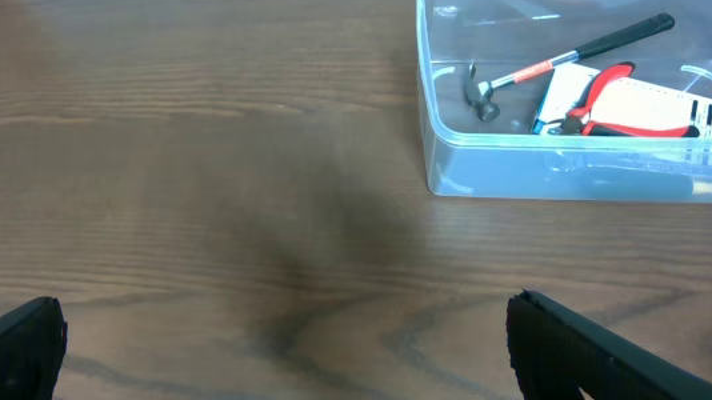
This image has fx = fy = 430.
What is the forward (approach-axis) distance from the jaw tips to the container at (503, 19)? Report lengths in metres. 0.354 m
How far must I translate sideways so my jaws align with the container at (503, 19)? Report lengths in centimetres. 19.1 cm right
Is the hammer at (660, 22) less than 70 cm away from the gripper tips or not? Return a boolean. True
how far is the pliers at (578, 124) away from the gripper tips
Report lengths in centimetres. 35.4 cm
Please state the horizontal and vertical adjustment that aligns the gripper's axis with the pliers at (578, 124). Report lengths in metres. 0.230 m right, 0.057 m down
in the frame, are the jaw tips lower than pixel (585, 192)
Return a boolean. True
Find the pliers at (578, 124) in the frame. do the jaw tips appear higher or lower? Lower
